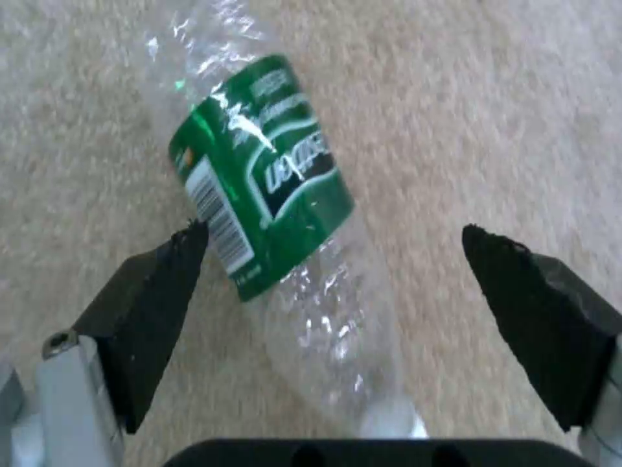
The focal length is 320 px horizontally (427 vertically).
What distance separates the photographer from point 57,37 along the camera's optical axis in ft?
0.459

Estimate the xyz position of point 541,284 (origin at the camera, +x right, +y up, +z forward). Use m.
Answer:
(0.062, -0.010, 0.085)

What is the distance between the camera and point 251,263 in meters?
0.125

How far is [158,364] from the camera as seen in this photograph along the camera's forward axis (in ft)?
0.287

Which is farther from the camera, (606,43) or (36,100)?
(606,43)

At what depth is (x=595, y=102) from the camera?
11.06 inches

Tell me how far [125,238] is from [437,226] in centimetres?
17.6

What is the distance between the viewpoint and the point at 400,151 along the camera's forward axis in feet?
0.651

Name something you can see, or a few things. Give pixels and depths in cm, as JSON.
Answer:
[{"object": "bottle", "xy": [266, 175], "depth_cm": 12.0}]

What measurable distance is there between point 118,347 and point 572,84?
0.357 metres

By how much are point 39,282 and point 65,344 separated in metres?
0.083

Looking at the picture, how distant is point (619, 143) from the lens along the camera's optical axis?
286 millimetres

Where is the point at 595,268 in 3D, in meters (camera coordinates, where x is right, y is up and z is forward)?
(0.229, -0.020, 0.253)

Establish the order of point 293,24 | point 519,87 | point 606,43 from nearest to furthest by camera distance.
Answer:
point 293,24
point 519,87
point 606,43

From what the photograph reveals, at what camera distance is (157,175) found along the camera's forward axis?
147 millimetres

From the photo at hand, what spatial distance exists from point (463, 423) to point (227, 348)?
0.146 meters

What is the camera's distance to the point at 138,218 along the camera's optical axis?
0.142 m

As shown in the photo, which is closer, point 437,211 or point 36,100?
point 36,100
